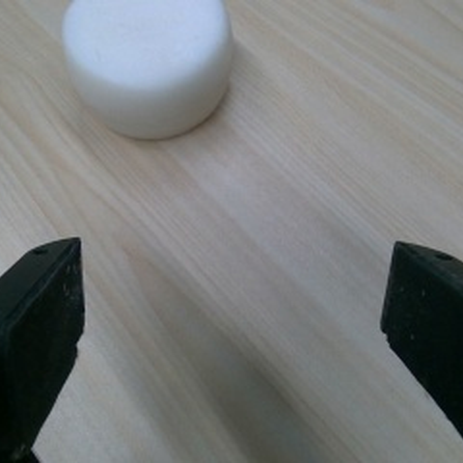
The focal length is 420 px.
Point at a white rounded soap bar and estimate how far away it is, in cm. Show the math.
Pixel: (149, 47)
Edge pixels: (70, 69), (228, 69)
Size in the image = 228 - 70 = 158 px
Real size ≈ 5.8 cm
Distance from the camera = focal length × real size / size in the image = 420 × 5.8 / 158 = 15.4 cm
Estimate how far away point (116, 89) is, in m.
0.148
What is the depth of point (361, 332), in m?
0.152
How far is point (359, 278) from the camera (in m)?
0.158
